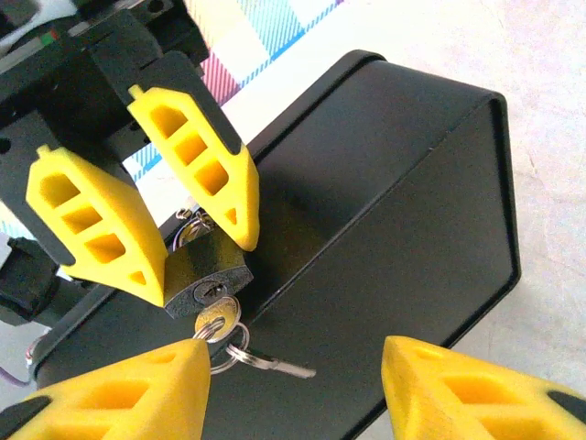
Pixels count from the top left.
I want to know how far the black box at (395, 201) is from the camera.
(A) 26.4 cm
(B) 7.1 cm
(C) 13.7 cm
(C)

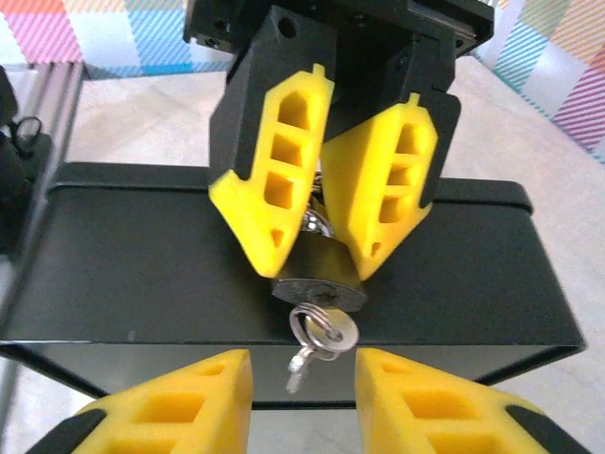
I want to know how far the spot at (285, 89) is from the camera.
(A) 5.2 cm
(B) 10.4 cm
(C) 21.0 cm
(B)

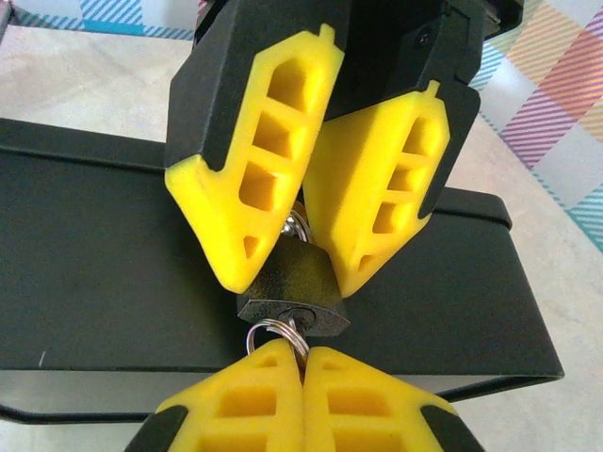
I want to know how far the box at (94, 245) is from the camera.
(A) 24.0 cm
(B) 11.5 cm
(B)

